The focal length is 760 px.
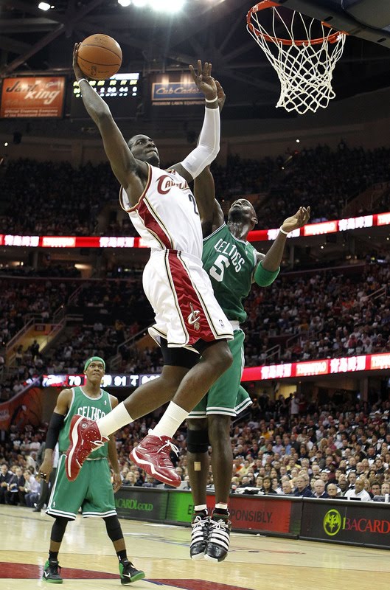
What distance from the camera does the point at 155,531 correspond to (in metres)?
13.1

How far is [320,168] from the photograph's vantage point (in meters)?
33.4

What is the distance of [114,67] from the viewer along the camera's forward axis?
5.19 m

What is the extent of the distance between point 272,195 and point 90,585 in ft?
94.8

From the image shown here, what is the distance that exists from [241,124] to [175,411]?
33.7 metres

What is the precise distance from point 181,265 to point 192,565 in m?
4.14

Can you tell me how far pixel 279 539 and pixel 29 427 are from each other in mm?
19234

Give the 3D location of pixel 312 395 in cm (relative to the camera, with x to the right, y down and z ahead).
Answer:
(441, 379, 2844)

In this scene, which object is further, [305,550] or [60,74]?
[60,74]

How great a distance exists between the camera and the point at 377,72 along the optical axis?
3064 centimetres

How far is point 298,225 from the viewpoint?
17.9ft

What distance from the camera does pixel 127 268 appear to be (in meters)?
38.4

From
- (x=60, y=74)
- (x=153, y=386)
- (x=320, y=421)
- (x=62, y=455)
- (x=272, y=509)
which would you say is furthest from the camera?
(x=60, y=74)

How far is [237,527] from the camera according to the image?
14422 mm

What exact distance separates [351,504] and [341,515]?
12.2 inches

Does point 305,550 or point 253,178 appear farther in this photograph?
point 253,178

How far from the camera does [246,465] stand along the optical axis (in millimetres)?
17609

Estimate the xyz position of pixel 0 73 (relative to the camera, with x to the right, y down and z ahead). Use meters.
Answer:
(-7.91, -9.00, 30.69)

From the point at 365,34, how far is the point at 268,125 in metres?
30.8

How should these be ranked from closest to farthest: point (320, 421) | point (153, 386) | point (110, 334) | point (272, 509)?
point (153, 386), point (272, 509), point (320, 421), point (110, 334)

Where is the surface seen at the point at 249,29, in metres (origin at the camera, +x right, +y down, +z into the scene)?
(0.73, -3.56, 10.13)

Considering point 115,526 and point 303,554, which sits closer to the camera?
point 115,526

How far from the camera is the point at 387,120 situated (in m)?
33.4
